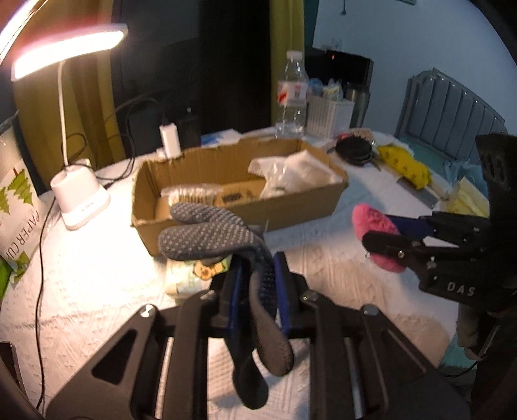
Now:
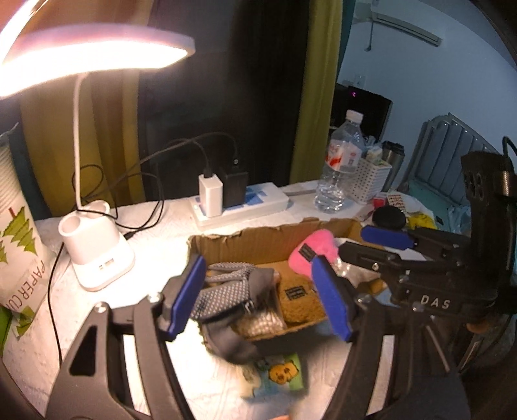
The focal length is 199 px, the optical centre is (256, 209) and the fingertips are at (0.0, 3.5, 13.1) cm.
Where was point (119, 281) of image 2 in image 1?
[95, 218]
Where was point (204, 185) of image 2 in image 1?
[161, 131]
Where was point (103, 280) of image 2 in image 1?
[83, 218]
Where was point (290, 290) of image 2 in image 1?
[227, 197]
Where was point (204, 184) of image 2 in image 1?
[161, 130]
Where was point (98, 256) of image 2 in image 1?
[81, 202]
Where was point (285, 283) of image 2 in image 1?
[223, 193]
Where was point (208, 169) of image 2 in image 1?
[165, 119]
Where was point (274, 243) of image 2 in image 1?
[217, 163]
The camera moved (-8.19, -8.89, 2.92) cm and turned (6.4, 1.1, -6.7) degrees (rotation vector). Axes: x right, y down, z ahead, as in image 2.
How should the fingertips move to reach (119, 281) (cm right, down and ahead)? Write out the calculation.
In image 1: (95, 218)
Lens distortion: too large to triangulate
Depth ~ 21.0 cm
Right of the camera ~ -18.7 cm
Down from the camera ~ 9.8 cm
Offset = (right, down, depth) - fingertips = (-18.7, 9.8, 21.0) - (0.0, 3.5, 13.1) = (-18.7, 6.3, 7.9) cm
Between the fingers? no
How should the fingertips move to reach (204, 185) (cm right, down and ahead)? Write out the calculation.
In image 1: (161, 131)
Lens distortion: too large to triangulate
Depth ~ 29.1 cm
Right of the camera ~ -7.8 cm
Down from the camera ~ -3.5 cm
Offset = (right, down, depth) - fingertips = (-7.8, -3.5, 29.1) - (0.0, 3.5, 13.1) = (-7.8, -7.0, 16.0) cm
Between the fingers? no
